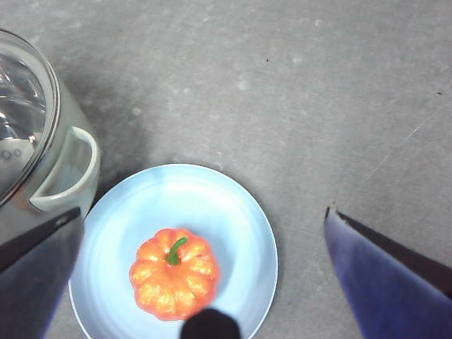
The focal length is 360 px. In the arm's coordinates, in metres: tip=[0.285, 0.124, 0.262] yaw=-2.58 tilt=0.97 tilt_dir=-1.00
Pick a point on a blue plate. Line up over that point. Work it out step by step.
Blue plate: at (247, 221)
Going straight down, the gripper lands at: (202, 321)
Gap right in the image ≈ 0.046 m
Gap up in the image ≈ 0.093 m
Image right, in the arm's axes = (cos(yaw), sin(yaw)) = (cos(-2.58), sin(-2.58)) = (-0.846, -0.533)
Image up, in the arm's axes = (-sin(yaw), cos(yaw)) = (0.533, -0.846)
Move = gap right · image right + gap up · image up = 0.046 · (-0.846, -0.533) + 0.093 · (0.533, -0.846) = (0.011, -0.103) m
Goal = tip + move = (0.285, 0.124) + (0.011, -0.103) = (0.296, 0.021) m
Distance to move = √(0.011² + (-0.103)²) = 0.104 m
Lined up to begin with (within 0.02 m)? 0.104 ≥ 0.02, so no
